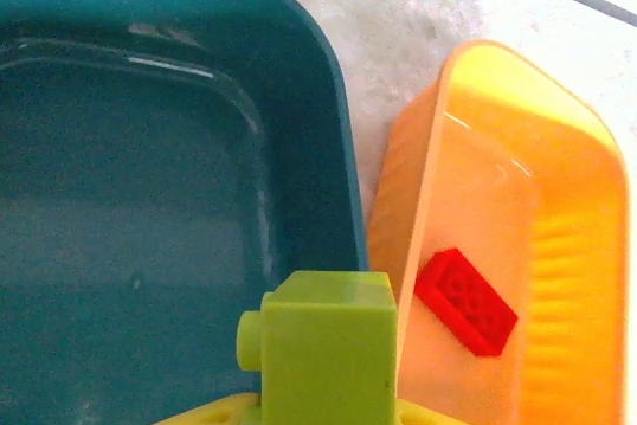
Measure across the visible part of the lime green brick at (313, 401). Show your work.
Real span ≈ 1.6 cm
Endpoints: (261, 401), (394, 401)
Apparent span = 394 − 261 = 133 px
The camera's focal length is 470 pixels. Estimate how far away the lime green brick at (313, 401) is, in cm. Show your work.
Distance from the camera = focal length × real span ÷ apparent span = 470 × 1.6 ÷ 133 = 5.7 cm
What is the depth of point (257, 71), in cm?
23.1
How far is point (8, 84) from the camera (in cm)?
19.7
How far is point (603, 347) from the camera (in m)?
0.274
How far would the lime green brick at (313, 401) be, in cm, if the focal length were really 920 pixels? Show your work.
Distance from the camera = focal length × real span ÷ apparent span = 920 × 1.6 ÷ 133 = 11.1 cm
